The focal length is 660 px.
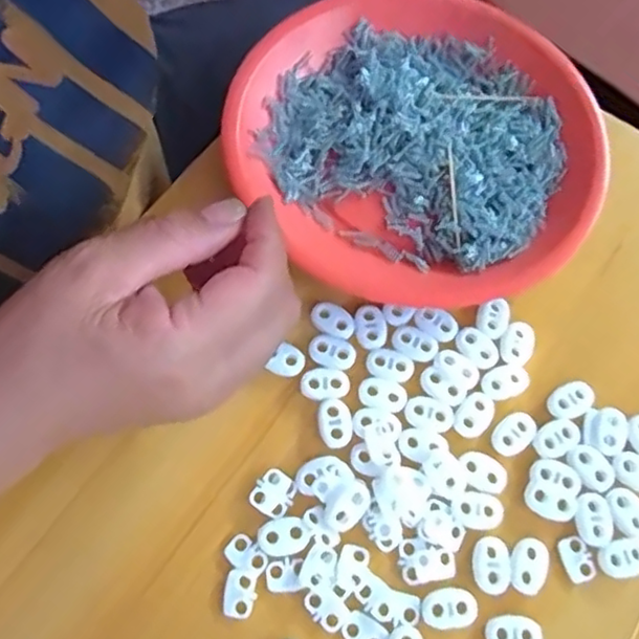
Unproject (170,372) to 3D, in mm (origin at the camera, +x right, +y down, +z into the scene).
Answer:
(-48, 17, 212)

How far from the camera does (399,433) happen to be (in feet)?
0.983

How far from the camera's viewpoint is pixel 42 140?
0.267m

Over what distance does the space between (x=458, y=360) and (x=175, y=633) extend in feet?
0.559

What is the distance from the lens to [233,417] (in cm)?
30.6

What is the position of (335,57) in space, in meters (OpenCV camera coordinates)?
(0.009, -0.150, 0.378)

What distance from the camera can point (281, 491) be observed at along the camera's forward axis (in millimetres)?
290

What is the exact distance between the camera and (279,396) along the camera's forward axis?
1.014ft

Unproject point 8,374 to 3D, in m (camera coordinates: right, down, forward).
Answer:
(-0.102, 0.018, 0.218)

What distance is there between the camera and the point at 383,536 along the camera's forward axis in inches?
11.13

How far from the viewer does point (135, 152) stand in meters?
0.299

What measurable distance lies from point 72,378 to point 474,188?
22.2 centimetres

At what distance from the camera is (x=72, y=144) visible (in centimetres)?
27.7

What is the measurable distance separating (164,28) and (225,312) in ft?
1.067

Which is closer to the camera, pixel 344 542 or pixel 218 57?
pixel 344 542

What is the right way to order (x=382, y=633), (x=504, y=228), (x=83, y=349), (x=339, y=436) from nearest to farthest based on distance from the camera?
(x=83, y=349) → (x=382, y=633) → (x=339, y=436) → (x=504, y=228)

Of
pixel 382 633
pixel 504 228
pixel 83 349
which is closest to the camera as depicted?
pixel 83 349

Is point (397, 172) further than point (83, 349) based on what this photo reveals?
Yes

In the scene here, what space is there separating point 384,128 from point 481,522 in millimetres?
207

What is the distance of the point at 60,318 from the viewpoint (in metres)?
0.212

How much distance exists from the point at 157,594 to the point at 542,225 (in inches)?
9.79

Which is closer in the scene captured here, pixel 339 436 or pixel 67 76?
pixel 67 76

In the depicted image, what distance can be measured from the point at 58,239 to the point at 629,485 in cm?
27.4
